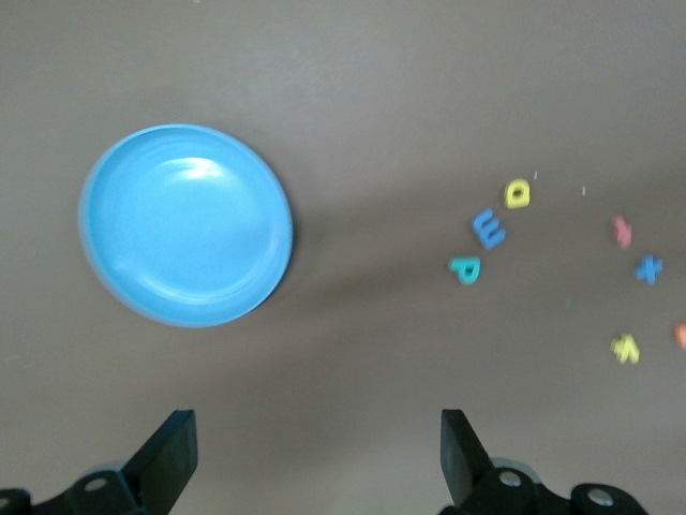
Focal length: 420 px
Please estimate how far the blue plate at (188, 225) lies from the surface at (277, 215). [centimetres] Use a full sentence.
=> As the crow flies, the blue plate at (188, 225) to the surface at (277, 215) is 9.1 centimetres.
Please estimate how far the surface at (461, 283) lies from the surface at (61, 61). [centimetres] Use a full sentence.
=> As the crow flies, the surface at (461, 283) to the surface at (61, 61) is 44.5 centimetres.
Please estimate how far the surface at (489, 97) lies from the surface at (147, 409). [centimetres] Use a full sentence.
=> As the crow flies, the surface at (489, 97) to the surface at (147, 409) is 50.1 centimetres.
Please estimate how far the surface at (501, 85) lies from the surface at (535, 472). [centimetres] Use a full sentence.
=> As the crow flies, the surface at (501, 85) to the surface at (535, 472) is 47.2 centimetres.
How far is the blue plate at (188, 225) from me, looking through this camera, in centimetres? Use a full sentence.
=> The z-distance from the camera to the blue plate at (188, 225) is 41.5 centimetres.
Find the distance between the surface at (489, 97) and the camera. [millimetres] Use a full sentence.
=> The surface at (489, 97) lies at roughly 406 millimetres from the camera.
